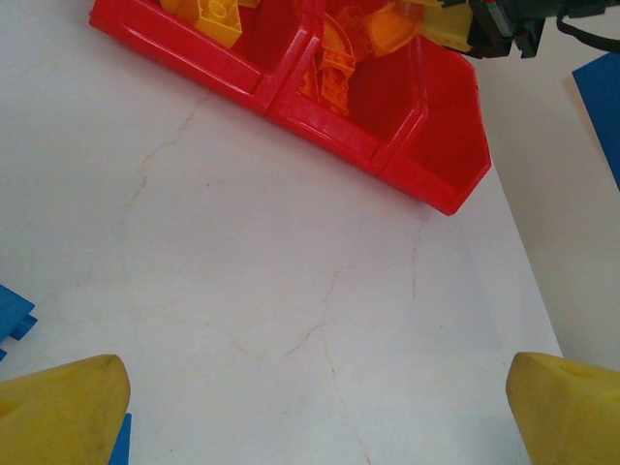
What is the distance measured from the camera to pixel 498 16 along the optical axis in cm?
24.1

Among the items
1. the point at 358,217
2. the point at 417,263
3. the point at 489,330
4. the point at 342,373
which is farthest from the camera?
the point at 489,330

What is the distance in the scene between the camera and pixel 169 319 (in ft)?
0.732

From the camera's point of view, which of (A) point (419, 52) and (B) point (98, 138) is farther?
(A) point (419, 52)

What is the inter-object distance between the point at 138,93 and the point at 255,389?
0.210 metres

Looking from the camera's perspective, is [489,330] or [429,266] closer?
[429,266]

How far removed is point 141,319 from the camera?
214mm

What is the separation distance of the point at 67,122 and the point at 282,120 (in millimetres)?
142

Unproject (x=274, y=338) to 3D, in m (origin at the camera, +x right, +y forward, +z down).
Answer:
(-0.025, 0.264, 0.074)

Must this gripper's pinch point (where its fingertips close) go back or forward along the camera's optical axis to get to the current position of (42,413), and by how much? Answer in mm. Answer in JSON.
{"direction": "back", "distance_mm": 26}

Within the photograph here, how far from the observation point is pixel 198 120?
0.906 ft

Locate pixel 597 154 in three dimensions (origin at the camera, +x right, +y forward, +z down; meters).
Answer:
(0.430, 0.566, -0.116)

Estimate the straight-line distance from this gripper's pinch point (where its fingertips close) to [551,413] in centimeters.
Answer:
5.0

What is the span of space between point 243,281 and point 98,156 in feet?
0.388

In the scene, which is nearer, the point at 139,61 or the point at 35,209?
the point at 35,209

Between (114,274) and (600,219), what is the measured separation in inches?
25.85

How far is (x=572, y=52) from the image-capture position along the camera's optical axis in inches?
22.76

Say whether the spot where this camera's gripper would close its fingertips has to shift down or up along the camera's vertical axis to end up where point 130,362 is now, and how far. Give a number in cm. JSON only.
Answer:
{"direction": "down", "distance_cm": 3.6}

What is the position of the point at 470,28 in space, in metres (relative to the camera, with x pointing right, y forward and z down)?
(0.120, 0.283, -0.153)

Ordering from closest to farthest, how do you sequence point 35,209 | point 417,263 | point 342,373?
point 35,209, point 342,373, point 417,263

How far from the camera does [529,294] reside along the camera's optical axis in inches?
21.84

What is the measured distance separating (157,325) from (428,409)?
256 mm

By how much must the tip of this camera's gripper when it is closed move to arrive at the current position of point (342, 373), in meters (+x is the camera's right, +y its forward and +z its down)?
(0.023, 0.199, 0.074)

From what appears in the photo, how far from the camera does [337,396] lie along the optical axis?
0.284 meters

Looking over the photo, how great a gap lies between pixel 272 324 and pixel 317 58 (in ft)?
0.775

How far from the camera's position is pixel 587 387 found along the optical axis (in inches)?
2.75

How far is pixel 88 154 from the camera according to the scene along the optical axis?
221mm
